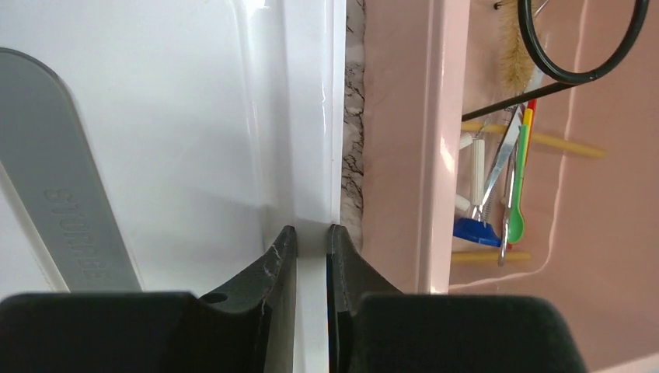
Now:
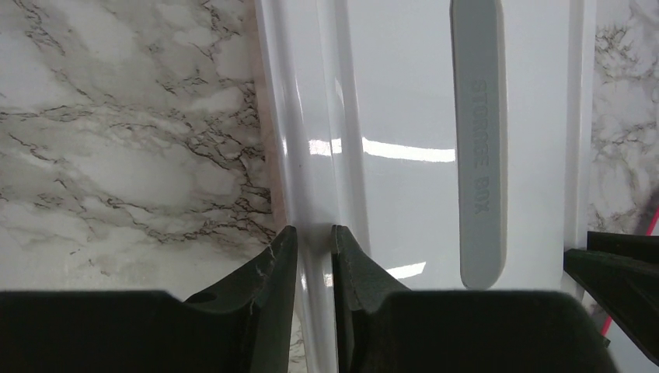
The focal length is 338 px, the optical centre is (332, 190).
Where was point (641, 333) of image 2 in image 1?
out of view
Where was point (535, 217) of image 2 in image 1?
out of view
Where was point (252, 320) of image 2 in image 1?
on the gripper
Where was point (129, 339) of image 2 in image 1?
on the gripper
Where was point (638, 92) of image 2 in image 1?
out of view
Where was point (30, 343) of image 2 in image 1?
on the gripper
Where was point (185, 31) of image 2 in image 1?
out of view
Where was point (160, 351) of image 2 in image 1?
on the gripper
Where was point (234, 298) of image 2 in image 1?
on the gripper
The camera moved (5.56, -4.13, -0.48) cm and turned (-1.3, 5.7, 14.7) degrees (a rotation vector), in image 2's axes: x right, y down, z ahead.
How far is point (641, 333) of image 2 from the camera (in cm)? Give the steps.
Match in image 1: out of view, so can't triangulate
Estimated depth ≈ 20.9 cm
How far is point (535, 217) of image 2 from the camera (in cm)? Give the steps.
Match in image 1: out of view, so can't triangulate
Estimated depth ≈ 20.6 cm
